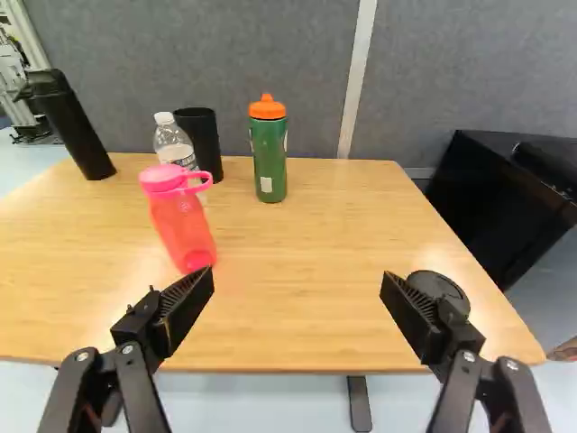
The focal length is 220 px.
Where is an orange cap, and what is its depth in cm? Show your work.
Pixel: (267, 110)
Opposite edges: (248, 106), (284, 106)
Size in pixels = 284 - 248 = 36 px
Physical size ≈ 6.6 cm
Distance from the camera = focal length * physical size / size in pixels = 220 * 6.6 / 36 = 40.3 cm
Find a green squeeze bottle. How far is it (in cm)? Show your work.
Pixel: (269, 161)
Opposite edges: (267, 94), (267, 202)
Size in pixels = 202 - 94 = 108 px
Physical size ≈ 21.5 cm
Distance from the camera = focal length * physical size / size in pixels = 220 * 21.5 / 108 = 43.8 cm
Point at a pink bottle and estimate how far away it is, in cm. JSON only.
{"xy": [183, 221], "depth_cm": 28.3}
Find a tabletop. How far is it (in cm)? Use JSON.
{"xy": [315, 301], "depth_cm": 32.1}
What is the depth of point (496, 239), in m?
0.524
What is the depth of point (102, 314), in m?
0.294
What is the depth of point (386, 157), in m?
0.749
